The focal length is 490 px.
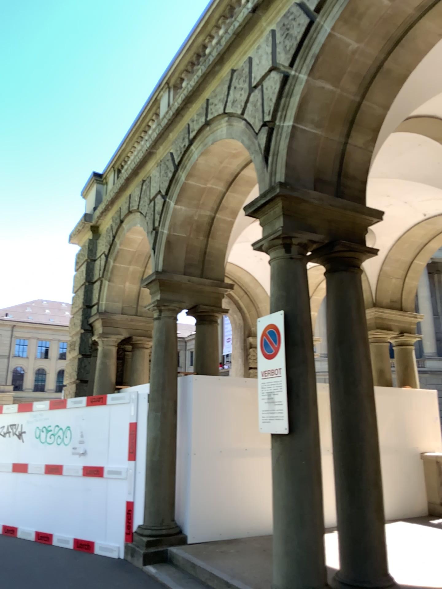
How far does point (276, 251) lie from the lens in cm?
445

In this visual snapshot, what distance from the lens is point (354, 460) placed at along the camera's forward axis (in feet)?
13.8

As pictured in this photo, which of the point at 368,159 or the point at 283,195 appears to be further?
the point at 368,159

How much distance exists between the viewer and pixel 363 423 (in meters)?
4.27

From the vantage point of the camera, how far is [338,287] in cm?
469

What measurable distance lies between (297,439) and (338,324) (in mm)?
1231

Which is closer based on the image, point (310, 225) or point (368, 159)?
point (310, 225)

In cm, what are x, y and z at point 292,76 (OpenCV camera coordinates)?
(65, -201, 453)

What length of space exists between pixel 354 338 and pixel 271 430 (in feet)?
3.92

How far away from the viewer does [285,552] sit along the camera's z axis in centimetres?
381

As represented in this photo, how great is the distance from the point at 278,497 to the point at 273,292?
171 cm

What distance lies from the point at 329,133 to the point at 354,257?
1.23 meters

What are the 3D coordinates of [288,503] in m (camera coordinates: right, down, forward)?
(0.52, 1.66, 3.85)

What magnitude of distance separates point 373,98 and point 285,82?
907mm

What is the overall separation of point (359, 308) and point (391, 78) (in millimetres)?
2250

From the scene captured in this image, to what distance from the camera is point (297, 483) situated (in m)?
3.87

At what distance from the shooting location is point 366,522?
4.08 metres

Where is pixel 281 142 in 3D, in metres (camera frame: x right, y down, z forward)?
(0.55, -1.41, 4.59)

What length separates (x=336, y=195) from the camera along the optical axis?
15.9 ft

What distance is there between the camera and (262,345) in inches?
166
